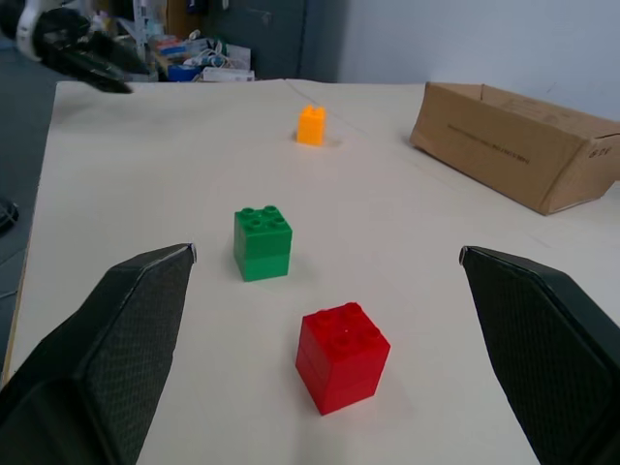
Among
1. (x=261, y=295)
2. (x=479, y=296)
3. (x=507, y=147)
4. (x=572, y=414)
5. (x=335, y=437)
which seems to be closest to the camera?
(x=572, y=414)

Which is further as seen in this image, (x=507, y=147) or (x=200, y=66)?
(x=200, y=66)

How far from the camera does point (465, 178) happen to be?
442 mm

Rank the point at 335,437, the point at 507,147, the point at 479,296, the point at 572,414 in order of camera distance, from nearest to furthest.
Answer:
1. the point at 572,414
2. the point at 479,296
3. the point at 335,437
4. the point at 507,147

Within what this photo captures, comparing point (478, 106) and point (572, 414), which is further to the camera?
point (478, 106)

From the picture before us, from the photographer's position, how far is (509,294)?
7.9 cm

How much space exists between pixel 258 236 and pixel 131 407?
0.172 metres

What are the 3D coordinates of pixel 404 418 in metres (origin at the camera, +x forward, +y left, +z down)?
(0.177, -0.046, 0.088)

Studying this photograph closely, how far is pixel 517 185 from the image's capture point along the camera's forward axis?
15.86 inches

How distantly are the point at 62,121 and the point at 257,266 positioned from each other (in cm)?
34.9

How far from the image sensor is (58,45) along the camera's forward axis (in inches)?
14.96

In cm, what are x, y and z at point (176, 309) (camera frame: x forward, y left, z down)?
(8.9, 3.0, 1.8)

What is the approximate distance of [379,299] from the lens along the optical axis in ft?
0.807

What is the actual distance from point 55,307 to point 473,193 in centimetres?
38.5

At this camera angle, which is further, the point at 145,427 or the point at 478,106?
the point at 478,106

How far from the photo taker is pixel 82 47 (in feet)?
1.292

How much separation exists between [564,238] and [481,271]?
32.3 cm

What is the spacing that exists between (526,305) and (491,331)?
1.5 cm

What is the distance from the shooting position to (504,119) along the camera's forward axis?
0.406m

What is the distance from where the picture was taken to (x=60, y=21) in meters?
0.383

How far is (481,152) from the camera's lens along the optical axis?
0.431m

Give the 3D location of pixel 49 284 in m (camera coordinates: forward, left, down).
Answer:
(0.227, 0.154, 0.032)
